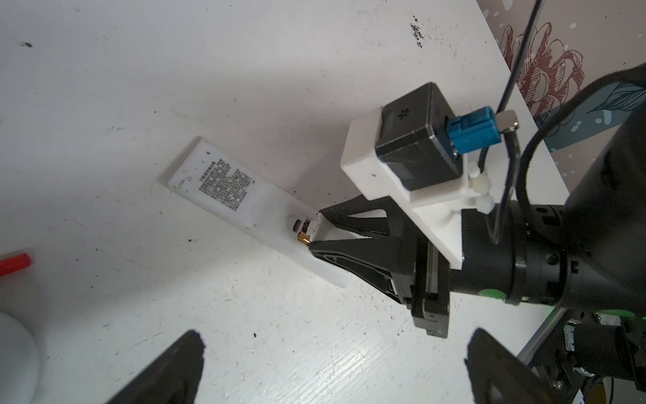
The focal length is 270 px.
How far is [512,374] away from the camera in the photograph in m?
0.07

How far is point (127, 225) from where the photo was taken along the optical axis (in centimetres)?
21.8

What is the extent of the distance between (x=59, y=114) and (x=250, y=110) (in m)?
0.15

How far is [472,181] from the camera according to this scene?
0.382 ft

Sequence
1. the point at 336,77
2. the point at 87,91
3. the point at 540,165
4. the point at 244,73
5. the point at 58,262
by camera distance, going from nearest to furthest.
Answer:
the point at 58,262
the point at 87,91
the point at 244,73
the point at 336,77
the point at 540,165

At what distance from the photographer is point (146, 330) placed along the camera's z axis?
208 millimetres

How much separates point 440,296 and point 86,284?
234 mm

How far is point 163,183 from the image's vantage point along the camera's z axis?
236 mm

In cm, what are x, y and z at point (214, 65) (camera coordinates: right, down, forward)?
(-11.3, -13.3, 28.2)

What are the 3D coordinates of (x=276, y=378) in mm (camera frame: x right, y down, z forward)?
(-38, 136, 238)

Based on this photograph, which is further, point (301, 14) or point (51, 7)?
point (301, 14)

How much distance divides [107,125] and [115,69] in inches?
2.04

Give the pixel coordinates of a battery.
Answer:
(304, 239)

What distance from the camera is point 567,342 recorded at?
40.2cm

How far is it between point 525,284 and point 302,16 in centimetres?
37.1

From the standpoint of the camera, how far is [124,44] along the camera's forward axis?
24.9 cm

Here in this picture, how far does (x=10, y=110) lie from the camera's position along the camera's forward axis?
0.670 ft

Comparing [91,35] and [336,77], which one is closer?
[91,35]
